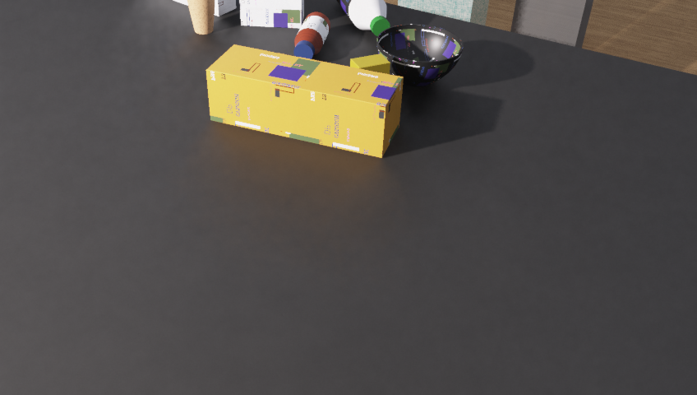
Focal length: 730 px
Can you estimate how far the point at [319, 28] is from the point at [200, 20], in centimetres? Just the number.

19.8

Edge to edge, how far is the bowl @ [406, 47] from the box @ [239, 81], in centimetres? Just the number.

7.9

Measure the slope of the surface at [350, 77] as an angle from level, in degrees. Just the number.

0

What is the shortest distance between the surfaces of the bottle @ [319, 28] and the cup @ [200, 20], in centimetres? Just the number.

14.6

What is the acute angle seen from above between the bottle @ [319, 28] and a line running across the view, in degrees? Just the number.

80

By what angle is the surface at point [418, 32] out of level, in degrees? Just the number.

76

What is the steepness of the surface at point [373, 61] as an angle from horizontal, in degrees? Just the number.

2

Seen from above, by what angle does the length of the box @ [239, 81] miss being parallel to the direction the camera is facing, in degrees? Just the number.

73

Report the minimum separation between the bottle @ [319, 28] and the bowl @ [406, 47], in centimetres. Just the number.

9.8

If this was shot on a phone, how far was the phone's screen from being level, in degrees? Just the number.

53

